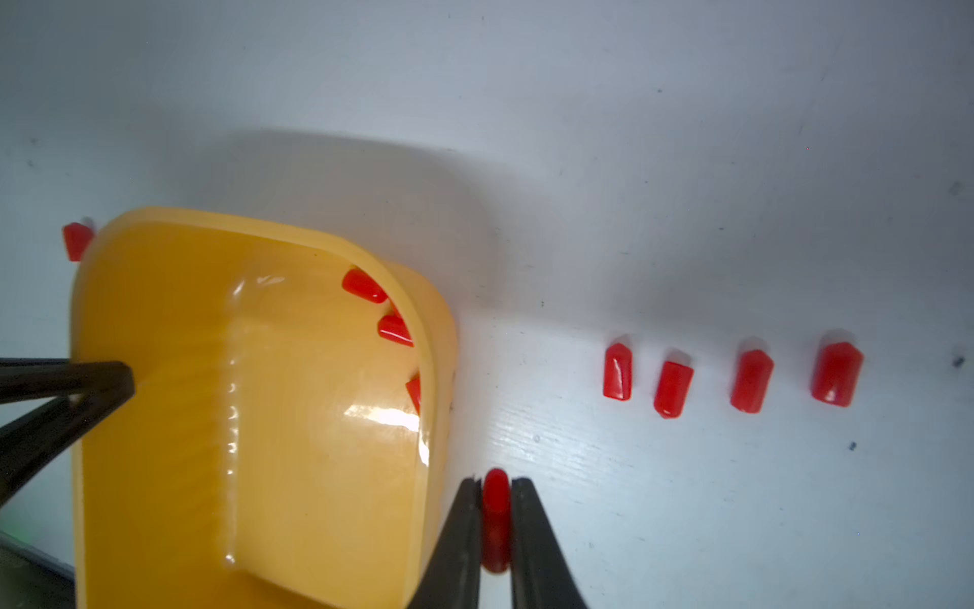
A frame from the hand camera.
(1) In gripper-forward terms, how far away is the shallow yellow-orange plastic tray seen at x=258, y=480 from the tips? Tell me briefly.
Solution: 3.2 inches ahead.
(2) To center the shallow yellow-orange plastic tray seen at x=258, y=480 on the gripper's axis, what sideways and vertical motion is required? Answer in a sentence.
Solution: It's 5.6 inches to the left and 3.9 inches down.
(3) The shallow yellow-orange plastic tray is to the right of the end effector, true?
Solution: no
